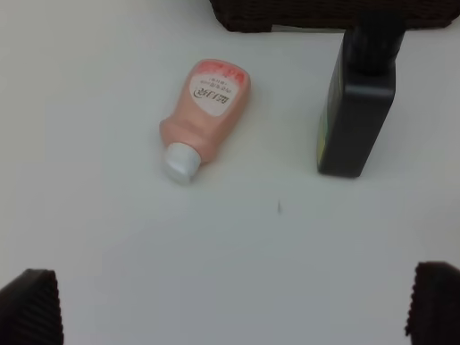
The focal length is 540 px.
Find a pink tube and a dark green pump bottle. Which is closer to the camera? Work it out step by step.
Pink tube: at (204, 116), depth ≈ 42.7 cm
Dark green pump bottle: at (359, 111), depth ≈ 35.8 cm
Depths: 35.8 < 42.7
Closer: dark green pump bottle
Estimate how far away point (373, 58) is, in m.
0.339
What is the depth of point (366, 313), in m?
0.372
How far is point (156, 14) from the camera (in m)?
0.537
